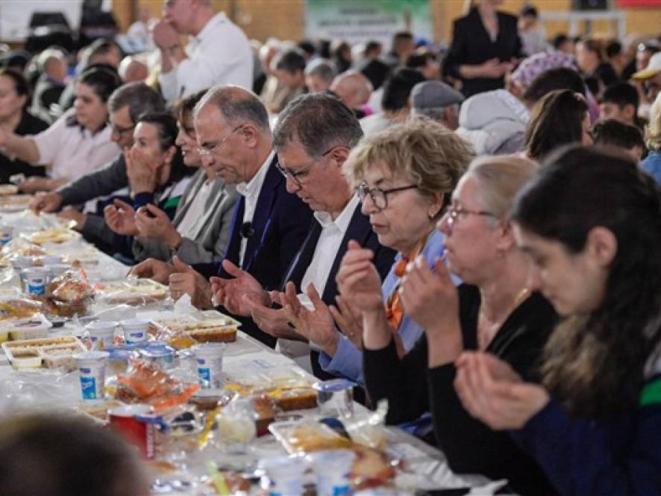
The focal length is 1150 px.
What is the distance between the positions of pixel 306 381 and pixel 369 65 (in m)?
7.62

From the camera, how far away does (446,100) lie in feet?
19.0

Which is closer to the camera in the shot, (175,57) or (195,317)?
(195,317)

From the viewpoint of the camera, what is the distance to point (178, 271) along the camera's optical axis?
3.88 meters

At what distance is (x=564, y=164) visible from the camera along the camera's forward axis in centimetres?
190

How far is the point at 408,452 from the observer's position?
2155 millimetres

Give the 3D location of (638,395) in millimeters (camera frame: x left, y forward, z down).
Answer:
(-514, 1915, 246)

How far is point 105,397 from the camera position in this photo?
2.57 metres

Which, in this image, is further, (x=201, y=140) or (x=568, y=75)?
(x=568, y=75)

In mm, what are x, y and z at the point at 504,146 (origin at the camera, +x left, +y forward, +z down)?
(-802, 5285, -469)

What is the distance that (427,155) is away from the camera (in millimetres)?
2737

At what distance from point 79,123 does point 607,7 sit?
12.7m

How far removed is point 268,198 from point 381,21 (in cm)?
1263

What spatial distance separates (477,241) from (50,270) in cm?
199

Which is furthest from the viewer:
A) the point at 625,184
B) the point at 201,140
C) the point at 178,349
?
the point at 201,140

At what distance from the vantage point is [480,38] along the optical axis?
820 cm

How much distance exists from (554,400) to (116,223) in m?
3.08

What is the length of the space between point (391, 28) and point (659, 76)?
9.90 meters

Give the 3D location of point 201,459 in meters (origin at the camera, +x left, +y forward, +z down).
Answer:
(0.24, 2.15, 0.40)

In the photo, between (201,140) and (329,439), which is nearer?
(329,439)

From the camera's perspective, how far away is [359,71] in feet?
33.0

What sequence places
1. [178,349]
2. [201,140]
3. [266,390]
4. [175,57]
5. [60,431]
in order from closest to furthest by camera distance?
[60,431] < [266,390] < [178,349] < [201,140] < [175,57]

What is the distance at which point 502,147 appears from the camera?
5.28 meters
